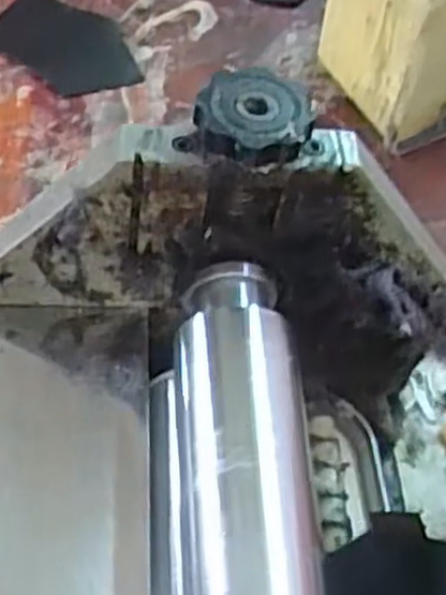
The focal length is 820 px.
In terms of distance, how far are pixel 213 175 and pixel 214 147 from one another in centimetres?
1.8

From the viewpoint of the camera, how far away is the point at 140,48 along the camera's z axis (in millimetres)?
703

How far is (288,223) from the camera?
13.24 inches

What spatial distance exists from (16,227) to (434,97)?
1.303 feet

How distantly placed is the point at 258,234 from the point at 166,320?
0.225 ft

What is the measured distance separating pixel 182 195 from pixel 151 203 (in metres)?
0.01

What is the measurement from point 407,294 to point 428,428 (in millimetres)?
202

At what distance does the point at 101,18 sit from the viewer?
716 mm

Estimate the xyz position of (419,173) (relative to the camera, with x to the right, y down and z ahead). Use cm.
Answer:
(15.0, -9.5, 65.1)

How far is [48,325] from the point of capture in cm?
38.4

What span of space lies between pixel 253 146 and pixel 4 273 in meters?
0.13

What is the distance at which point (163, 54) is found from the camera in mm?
700

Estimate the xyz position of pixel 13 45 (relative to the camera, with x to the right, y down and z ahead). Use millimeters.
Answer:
(-182, -218, 705)

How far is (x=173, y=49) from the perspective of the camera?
2.308 feet

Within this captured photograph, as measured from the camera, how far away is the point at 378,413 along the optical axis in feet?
1.48

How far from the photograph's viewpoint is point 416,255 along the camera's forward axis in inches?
14.36

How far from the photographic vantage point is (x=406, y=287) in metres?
0.37

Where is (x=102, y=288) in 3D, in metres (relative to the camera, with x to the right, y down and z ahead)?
(-0.054, -0.004, 0.364)
